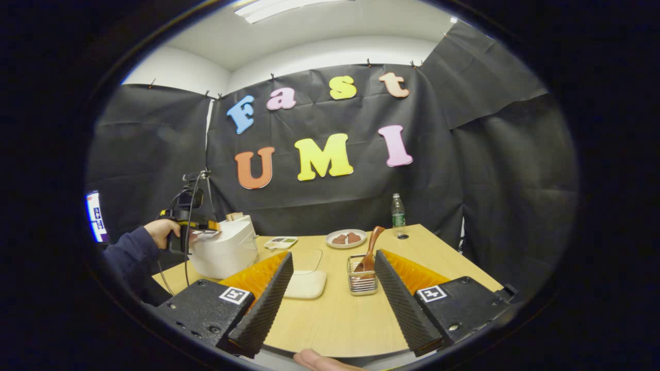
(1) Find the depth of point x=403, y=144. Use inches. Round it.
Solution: 38 inches
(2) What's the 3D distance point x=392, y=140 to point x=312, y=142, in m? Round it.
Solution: 0.53 meters
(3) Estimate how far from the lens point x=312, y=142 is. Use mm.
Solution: 1081 millimeters
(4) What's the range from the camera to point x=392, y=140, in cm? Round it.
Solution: 99 centimeters
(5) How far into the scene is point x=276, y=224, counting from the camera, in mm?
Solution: 1051 millimeters
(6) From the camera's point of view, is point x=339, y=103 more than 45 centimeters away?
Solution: yes
